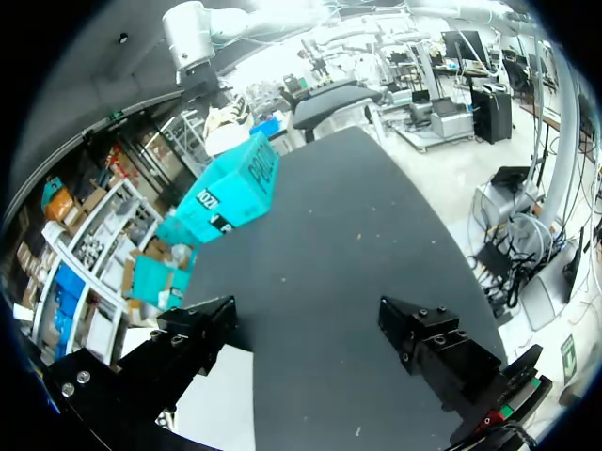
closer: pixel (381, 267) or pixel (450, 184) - pixel (381, 267)
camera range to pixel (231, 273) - 459 mm
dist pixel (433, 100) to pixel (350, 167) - 1675 mm
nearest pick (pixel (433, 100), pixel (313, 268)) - pixel (313, 268)
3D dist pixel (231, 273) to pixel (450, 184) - 1510 mm
